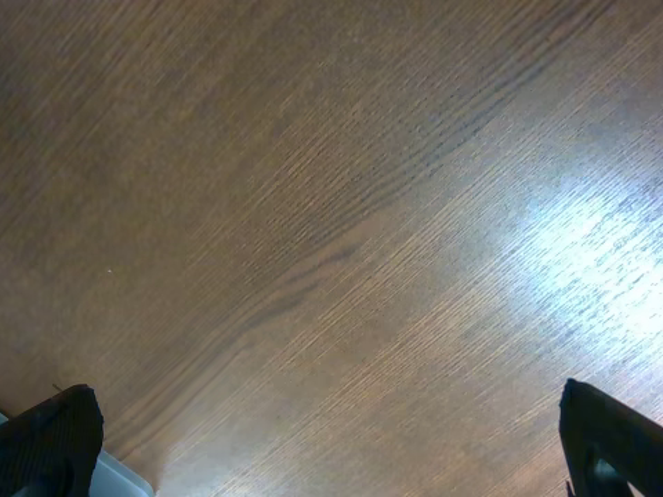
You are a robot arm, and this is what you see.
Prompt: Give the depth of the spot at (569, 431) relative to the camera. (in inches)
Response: It's 3.6 inches away.

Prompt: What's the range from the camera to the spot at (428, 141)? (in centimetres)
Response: About 28.3 centimetres.

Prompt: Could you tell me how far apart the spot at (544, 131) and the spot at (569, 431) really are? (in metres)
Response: Just about 0.237 metres.

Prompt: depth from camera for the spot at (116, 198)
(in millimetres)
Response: 283 millimetres from the camera.

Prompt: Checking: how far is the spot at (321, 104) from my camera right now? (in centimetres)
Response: Close to 27.4 centimetres.

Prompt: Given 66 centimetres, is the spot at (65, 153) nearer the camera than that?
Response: Yes.

